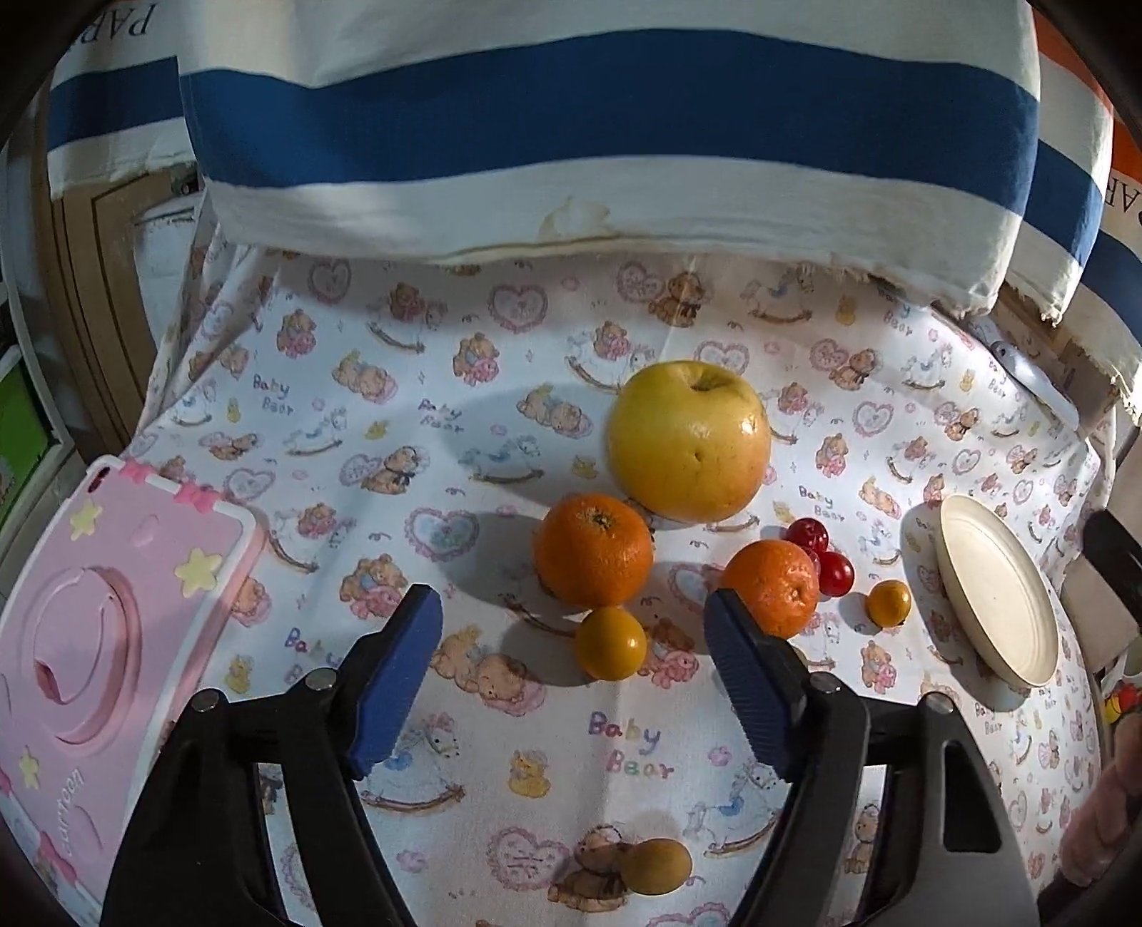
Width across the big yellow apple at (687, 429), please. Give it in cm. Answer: 8cm
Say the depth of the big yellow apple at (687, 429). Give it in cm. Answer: 19cm
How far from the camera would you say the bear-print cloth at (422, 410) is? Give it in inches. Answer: 10in
